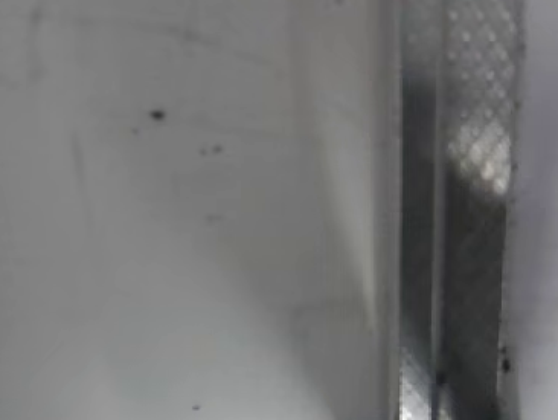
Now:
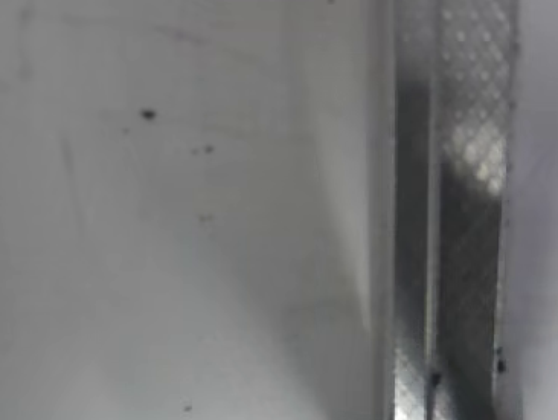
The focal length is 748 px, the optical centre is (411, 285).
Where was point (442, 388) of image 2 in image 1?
[448, 387]
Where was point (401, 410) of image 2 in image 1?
[407, 408]
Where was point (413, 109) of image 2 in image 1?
[418, 109]
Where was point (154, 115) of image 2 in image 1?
[163, 116]
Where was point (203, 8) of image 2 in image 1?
[210, 10]
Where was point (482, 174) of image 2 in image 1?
[487, 174]
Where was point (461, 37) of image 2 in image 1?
[466, 37]
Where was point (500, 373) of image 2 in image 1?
[505, 372]
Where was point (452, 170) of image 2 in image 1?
[457, 170]
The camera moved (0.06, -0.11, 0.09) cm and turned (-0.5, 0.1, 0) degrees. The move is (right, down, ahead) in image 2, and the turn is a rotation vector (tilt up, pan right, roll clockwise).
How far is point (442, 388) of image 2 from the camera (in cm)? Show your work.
Match in image 1: (448, 387)
Lens distortion: small
Corrected for the turn = (448, 387) rotated by (0.5, -0.1, 0) degrees = (447, 380)
Parallax in y = 380 − 388 = -8 px, too small to triangulate
Estimated depth ≈ 12.0 cm
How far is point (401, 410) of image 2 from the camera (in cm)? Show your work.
Match in image 1: (407, 408)
Lens distortion: small
Corrected for the turn = (407, 408) rotated by (0.5, -0.1, 0) degrees = (406, 401)
Parallax in y = 401 − 410 = -9 px, too small to triangulate
Estimated depth ≈ 12.0 cm
